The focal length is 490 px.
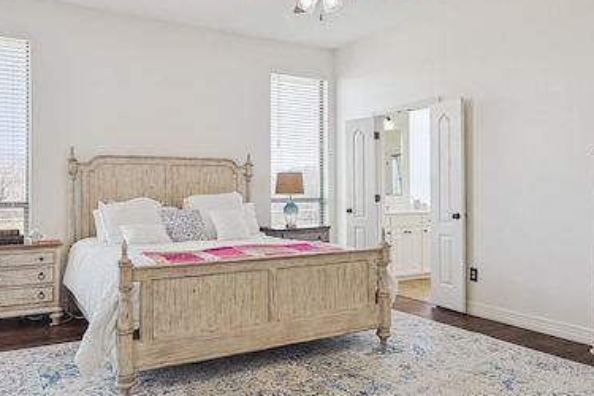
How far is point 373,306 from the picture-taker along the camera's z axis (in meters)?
3.84

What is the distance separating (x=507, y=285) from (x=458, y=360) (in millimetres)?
1318

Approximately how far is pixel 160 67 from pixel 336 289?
3.11 metres

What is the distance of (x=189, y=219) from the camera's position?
15.4 ft

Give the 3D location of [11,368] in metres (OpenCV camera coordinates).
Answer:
(-1.92, 1.15, 3.15)

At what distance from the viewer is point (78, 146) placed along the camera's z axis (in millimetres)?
4703

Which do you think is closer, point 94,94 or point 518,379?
point 518,379

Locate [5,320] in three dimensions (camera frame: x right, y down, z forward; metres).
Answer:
(-2.69, 1.13, 4.31)

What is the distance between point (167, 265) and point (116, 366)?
0.65 meters

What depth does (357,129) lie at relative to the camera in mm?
6155

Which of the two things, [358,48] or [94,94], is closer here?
[94,94]

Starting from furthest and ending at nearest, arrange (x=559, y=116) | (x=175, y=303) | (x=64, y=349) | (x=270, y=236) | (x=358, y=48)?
1. (x=358, y=48)
2. (x=270, y=236)
3. (x=559, y=116)
4. (x=64, y=349)
5. (x=175, y=303)

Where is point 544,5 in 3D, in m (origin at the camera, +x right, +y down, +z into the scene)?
(2.00, -1.58, 4.28)

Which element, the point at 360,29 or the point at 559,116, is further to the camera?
the point at 360,29

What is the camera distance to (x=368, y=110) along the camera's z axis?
6.04 m

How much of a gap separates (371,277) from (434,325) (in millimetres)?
1024

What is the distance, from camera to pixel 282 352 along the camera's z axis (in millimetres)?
3631

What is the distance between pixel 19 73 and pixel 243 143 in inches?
96.9

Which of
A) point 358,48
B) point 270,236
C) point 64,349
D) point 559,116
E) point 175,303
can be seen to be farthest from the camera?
point 358,48

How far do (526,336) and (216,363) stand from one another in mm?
2521

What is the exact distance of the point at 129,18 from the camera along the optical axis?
497 cm

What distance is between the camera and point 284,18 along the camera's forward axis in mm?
5207

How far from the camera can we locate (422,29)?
5.36m
